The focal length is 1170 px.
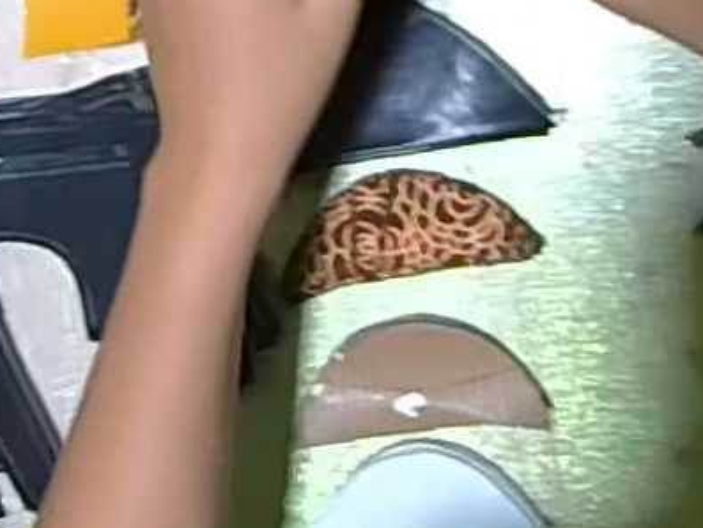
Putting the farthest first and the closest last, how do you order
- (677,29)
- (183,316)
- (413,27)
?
1. (413,27)
2. (183,316)
3. (677,29)

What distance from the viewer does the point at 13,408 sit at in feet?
1.89

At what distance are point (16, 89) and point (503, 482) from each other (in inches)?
11.59

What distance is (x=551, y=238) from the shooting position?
0.54 metres

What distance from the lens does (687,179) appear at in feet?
1.71

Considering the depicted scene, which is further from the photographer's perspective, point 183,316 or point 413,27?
point 413,27

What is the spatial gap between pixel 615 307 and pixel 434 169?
0.347 ft

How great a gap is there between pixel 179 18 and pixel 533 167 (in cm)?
22.3

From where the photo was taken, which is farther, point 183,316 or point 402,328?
point 402,328

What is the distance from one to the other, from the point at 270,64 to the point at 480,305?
21.8 cm

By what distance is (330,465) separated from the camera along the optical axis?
58.5cm

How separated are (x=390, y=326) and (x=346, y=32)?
8.27 inches

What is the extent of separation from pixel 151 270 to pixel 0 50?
21.4 cm

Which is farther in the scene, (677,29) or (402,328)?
(402,328)

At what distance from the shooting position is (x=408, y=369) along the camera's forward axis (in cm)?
55.0

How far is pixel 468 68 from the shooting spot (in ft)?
1.64

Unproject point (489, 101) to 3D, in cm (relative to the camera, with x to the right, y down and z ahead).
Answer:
(6.0, -7.0, 49.9)

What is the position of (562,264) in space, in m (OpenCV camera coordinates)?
(0.098, 0.000, 0.539)

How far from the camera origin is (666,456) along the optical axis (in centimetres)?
54.6

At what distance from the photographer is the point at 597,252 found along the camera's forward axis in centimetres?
53.5

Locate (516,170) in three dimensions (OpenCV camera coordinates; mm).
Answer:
(77, -43, 538)

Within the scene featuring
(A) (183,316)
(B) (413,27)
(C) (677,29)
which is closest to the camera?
(C) (677,29)

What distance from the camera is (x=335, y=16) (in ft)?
1.21
